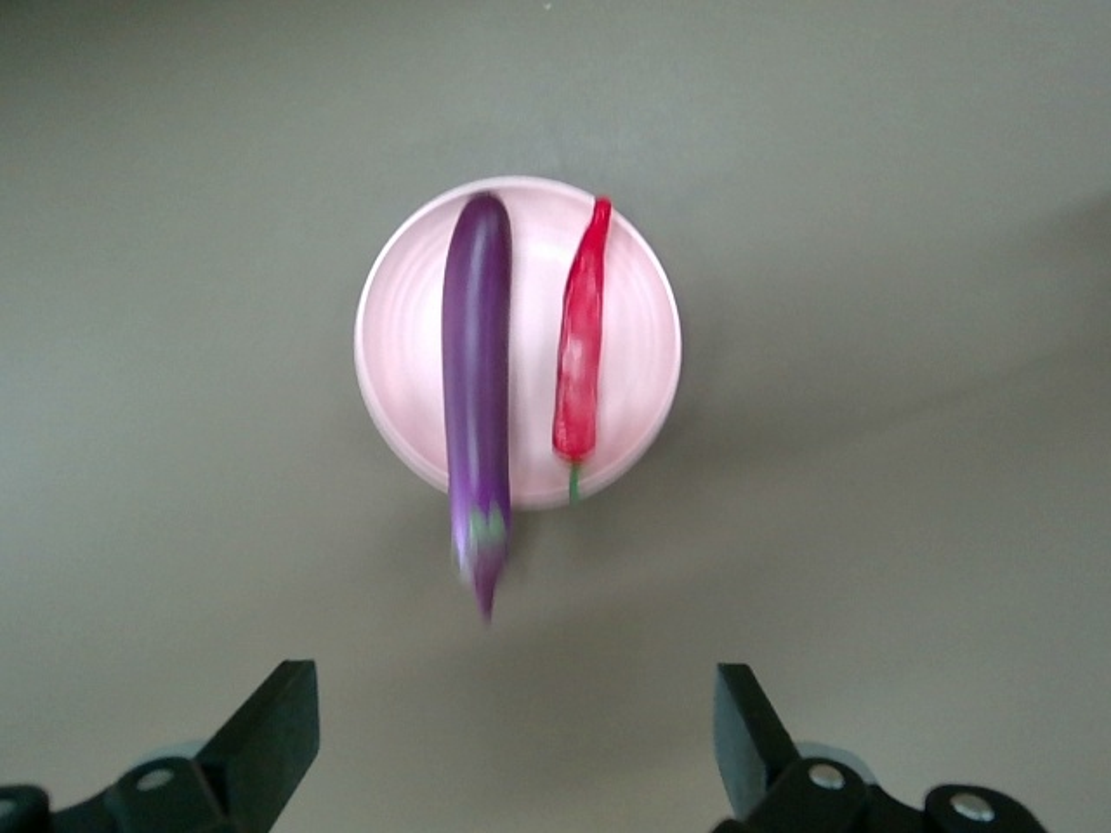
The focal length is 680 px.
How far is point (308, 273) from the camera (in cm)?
42.1
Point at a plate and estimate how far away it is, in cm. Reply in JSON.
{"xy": [400, 347], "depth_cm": 41.9}
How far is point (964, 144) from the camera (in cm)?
39.6
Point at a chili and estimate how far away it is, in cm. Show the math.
Position in the image: (580, 347)
Edge pixels: (560, 344), (601, 347)
Apparent size = sqrt((601 - 560)**2 + (347 - 344)**2) = 41 px
Physical size ~ 2.4 cm
Distance from the camera = focal length * physical size / apparent size = 680 * 2.4 / 41 = 39.8 cm
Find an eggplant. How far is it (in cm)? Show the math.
Position in the image: (478, 365)
Edge pixels: (476, 196), (476, 597)
Apparent size = 597 - 196 = 401 px
Physical size ~ 23.7 cm
Distance from the camera = focal length * physical size / apparent size = 680 * 23.7 / 401 = 40.2 cm
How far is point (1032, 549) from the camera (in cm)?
45.2
